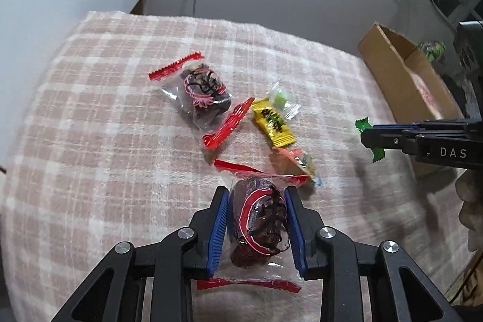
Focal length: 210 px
Q1. Work out how far the green packet at column 361, row 125 is from the camera's viewpoint. No need to be exact. Don't use digits.
A1. seven inches

Q2. Say how far the red candy bag at column 190, row 83 is from the yellow packet at column 267, row 117. No need to be exact. Don't use digits.
A2. three inches

Q3. Which is closer: the red candy bag at column 190, row 83, the yellow packet at column 267, row 117?
A3. the red candy bag

Q4. What's the real length of the yellow packet at column 267, row 117, longest dimension? No need to be exact. Don't use digits.
A4. two inches

